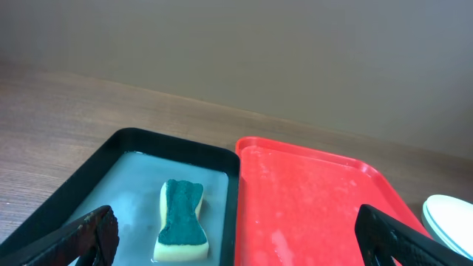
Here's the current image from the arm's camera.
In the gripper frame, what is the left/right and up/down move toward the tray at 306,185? right by 118 millimetres, down by 185 millimetres
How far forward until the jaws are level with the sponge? 92 millimetres
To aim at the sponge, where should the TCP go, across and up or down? left by 54 millimetres, down by 132 millimetres
